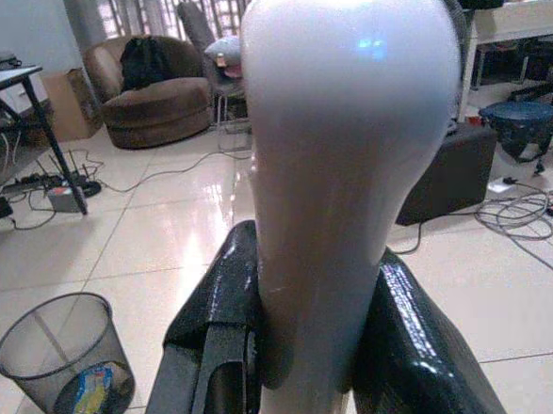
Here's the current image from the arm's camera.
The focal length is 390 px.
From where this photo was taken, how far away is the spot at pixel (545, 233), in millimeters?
1278 mm.

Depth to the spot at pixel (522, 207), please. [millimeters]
1420 mm.

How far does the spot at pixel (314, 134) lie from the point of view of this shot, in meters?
0.061 m.

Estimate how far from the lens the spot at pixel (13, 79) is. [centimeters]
130.7 cm.

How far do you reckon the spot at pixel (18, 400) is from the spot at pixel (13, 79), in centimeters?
103.1 cm.

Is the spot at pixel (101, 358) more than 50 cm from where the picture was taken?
Yep.

